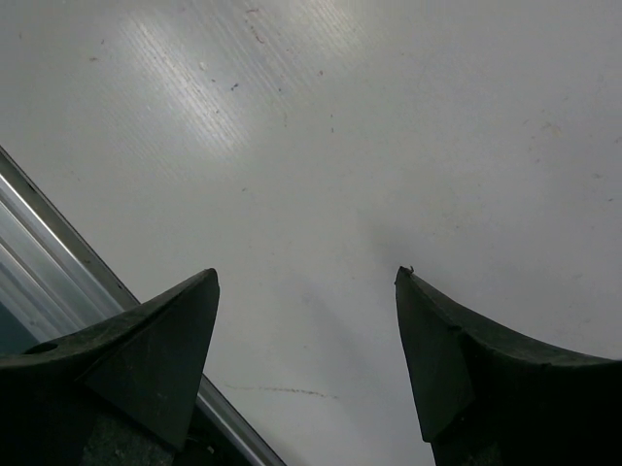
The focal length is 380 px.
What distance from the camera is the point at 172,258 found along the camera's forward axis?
12.31 inches

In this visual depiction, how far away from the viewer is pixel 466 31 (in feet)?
0.820

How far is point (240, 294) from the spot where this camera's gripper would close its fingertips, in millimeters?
179

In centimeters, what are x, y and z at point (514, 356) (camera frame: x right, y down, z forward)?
(3.5, 2.2, 6.7)

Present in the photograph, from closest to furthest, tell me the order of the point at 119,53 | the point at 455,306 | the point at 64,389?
the point at 64,389 < the point at 455,306 < the point at 119,53

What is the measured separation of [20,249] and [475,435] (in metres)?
0.380

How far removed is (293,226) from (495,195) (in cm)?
15.0

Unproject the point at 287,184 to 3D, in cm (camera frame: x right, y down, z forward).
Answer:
(-2.4, -3.5, 28.8)

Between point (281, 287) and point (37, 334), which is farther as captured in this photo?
point (37, 334)

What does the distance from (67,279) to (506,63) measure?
1.253 ft

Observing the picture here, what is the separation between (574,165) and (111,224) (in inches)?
13.93

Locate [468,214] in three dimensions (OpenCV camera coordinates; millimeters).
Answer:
(110, -12, 279)

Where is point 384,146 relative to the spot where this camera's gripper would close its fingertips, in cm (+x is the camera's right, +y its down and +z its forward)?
(5.2, -7.9, 12.4)

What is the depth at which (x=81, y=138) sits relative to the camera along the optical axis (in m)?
0.295

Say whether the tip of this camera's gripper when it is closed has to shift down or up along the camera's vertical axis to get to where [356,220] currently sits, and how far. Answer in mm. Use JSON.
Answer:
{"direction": "up", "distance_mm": 26}

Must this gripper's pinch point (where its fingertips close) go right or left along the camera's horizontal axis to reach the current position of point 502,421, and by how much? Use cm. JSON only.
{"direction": "right", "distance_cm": 3.6}

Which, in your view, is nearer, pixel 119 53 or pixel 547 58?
pixel 547 58

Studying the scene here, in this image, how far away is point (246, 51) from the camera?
0.878 ft

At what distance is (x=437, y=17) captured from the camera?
0.820ft

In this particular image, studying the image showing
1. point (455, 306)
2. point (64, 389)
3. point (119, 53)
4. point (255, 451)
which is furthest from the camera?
point (255, 451)

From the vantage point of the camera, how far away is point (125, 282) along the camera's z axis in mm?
322

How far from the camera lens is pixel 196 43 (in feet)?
0.884

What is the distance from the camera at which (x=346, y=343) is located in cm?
31.5

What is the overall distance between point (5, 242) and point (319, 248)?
0.883 ft

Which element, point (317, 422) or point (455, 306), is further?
point (317, 422)

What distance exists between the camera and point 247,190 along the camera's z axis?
0.292 metres

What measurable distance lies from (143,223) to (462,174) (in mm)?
249
